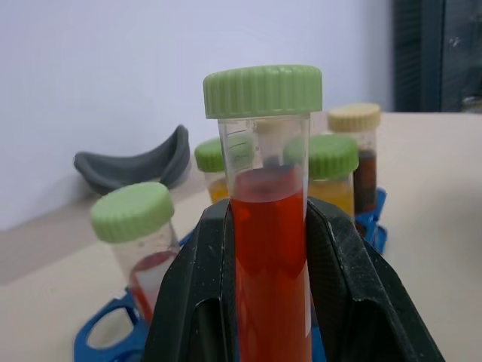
i need the depth for the ridged green cap at (265, 90)
Tell me briefly. Answer: Depth: 7.1cm.
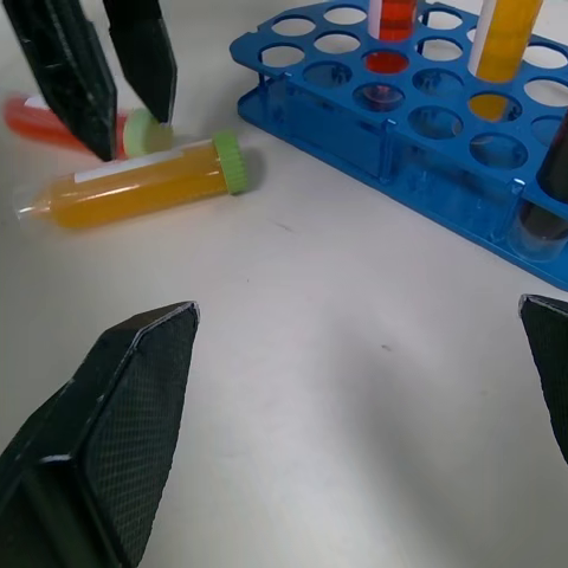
i need the depth for the yellow test tube at (131, 188)
Tell me briefly. Answer: Depth: 24.3cm.
